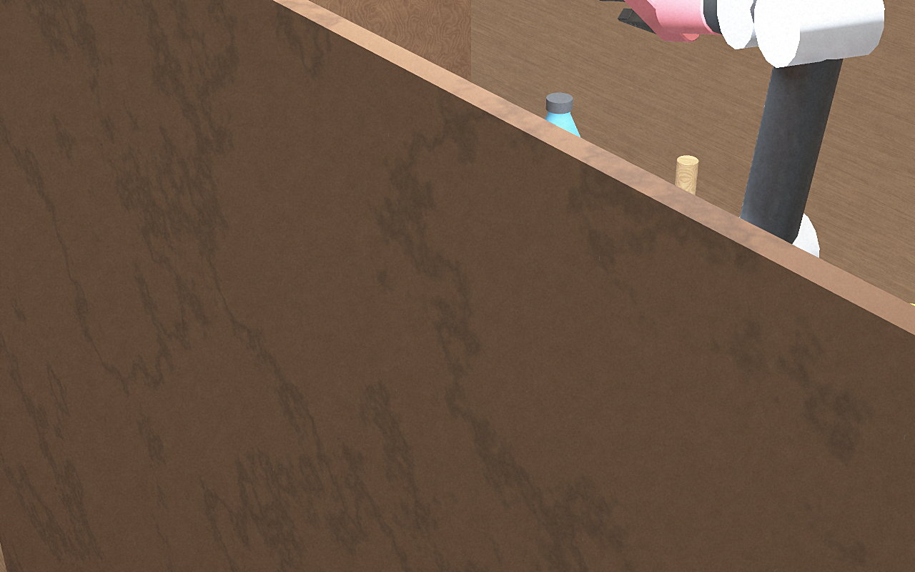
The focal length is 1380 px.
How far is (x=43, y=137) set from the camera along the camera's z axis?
1.498 m

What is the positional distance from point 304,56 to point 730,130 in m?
3.250

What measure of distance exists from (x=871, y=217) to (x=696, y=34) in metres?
2.207

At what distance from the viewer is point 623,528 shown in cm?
83.6

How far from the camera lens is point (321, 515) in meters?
1.210

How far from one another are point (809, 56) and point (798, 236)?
0.723 ft

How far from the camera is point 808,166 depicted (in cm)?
128.7

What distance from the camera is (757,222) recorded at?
4.363ft

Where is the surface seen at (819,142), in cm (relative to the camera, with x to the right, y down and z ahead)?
(33.6, -13.3, 127.8)

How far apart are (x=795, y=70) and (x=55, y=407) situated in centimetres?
108.3

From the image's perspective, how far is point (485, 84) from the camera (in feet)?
14.377

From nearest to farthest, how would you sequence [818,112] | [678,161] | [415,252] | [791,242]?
[415,252] → [818,112] → [791,242] → [678,161]

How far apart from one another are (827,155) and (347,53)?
3.218 meters

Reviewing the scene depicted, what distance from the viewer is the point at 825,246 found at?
3.477 m

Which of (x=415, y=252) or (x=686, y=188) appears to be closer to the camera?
(x=415, y=252)

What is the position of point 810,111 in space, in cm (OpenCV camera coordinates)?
(31.8, -15.8, 124.2)

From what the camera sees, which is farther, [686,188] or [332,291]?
[686,188]

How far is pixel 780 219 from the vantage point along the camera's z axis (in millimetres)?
1319

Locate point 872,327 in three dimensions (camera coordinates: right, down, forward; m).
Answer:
(0.188, 0.019, 0.624)

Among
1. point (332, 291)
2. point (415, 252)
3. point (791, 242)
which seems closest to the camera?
point (415, 252)

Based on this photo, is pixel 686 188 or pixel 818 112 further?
pixel 686 188

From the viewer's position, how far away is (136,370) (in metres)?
1.496

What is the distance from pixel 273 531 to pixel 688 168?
697 mm
